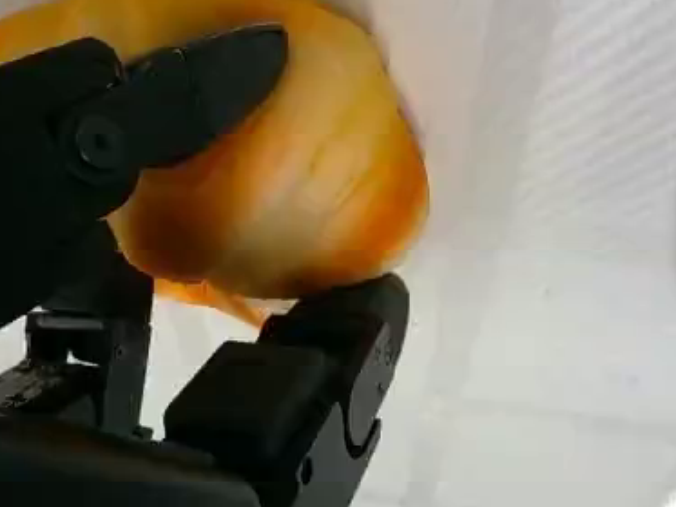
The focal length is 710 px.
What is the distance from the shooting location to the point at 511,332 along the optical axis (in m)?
0.21

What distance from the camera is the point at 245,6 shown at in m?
0.12

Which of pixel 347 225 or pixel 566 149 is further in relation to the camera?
pixel 566 149

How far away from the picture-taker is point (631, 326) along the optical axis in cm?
20.0

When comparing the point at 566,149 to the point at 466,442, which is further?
the point at 466,442

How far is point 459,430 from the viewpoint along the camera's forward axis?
0.841ft

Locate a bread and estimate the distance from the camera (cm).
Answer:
(274, 172), 12.5 cm

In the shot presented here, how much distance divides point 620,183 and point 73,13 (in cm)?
11.9

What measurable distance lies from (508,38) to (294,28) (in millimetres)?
45

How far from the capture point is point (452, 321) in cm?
21.0

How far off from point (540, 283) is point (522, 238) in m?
0.02

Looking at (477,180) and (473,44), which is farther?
(477,180)

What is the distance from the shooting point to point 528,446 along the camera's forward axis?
0.842ft

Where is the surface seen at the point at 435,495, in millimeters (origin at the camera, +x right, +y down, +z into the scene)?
(41, 103, 299)

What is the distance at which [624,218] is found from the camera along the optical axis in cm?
17.2

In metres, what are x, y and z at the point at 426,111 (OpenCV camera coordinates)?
(0.019, -0.031, 0.159)

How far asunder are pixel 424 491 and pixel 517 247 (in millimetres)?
153

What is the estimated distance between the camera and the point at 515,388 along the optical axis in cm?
23.1
